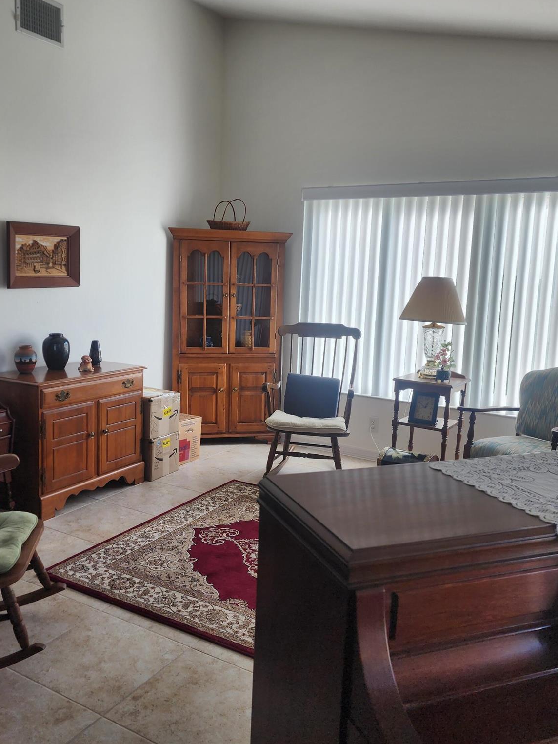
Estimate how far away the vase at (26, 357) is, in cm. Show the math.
Edges: (25, 344), (25, 374)
True size ≈ 17.0 cm
Size in pixels = 374 - 344 = 30 px
Focal length ≈ 660 px
Depth = focal length · true size / size in pixels = 660 · 17.0 / 30 = 374.0 cm
